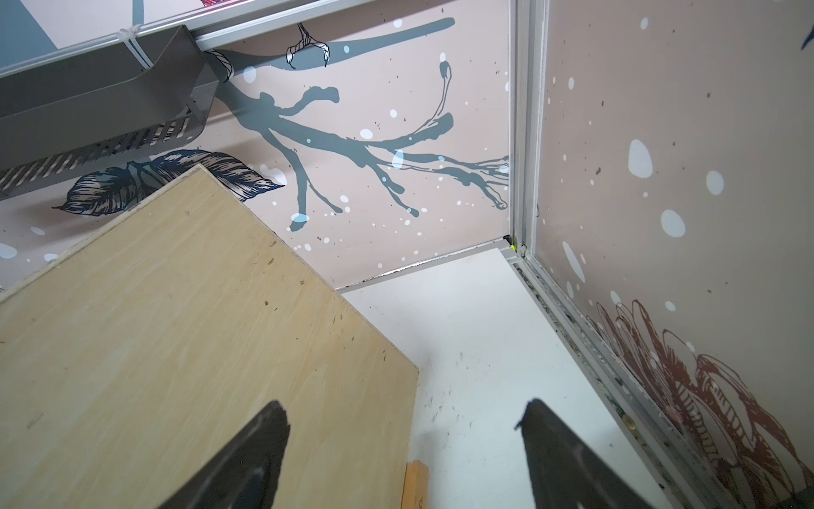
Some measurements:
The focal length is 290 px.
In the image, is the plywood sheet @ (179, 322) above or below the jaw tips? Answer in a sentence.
In the image, the plywood sheet @ (179, 322) is above the jaw tips.
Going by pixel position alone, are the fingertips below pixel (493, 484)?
No.
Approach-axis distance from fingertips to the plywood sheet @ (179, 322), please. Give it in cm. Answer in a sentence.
Depth-wise, along the approach, the plywood sheet @ (179, 322) lies in front of the fingers by 7.4 cm.
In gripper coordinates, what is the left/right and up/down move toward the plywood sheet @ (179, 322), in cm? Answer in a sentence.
Aligning the claw with the plywood sheet @ (179, 322) in the tool frame takes 13.9 cm to the left and 2.6 cm down.
